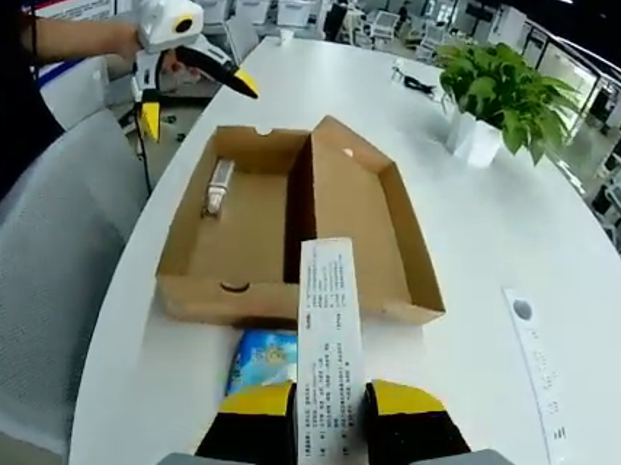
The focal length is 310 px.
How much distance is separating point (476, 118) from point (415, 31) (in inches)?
245.11

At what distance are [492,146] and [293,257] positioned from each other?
22.75 inches

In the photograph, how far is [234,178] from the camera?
0.51 meters

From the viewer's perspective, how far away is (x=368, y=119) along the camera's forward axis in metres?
0.77

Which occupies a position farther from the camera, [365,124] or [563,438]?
[365,124]

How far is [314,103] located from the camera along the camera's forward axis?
793 millimetres

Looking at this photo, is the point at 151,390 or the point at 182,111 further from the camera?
the point at 182,111

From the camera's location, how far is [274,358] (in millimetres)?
276

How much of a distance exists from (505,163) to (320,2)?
2.06 meters

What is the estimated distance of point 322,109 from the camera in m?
0.77

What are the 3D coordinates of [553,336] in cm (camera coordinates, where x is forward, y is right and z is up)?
(35.9, 39.0, -16.4)

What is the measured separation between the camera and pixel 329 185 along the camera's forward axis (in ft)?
1.31

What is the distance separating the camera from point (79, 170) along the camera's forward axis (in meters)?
0.35

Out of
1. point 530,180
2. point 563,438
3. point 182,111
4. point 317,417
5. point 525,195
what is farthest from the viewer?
point 182,111

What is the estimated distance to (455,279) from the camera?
0.42m

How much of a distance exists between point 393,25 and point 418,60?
0.81 meters

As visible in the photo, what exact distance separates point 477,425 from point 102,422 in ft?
1.38

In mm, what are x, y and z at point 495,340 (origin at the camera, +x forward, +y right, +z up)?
(350, 254, -148)

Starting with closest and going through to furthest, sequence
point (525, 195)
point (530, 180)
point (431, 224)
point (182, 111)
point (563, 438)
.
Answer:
point (563, 438)
point (431, 224)
point (525, 195)
point (530, 180)
point (182, 111)

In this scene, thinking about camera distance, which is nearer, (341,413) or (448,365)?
(341,413)

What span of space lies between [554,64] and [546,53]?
1.035ft

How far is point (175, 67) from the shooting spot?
0.39 meters

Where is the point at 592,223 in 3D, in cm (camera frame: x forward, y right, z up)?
(64.5, 86.1, 4.6)
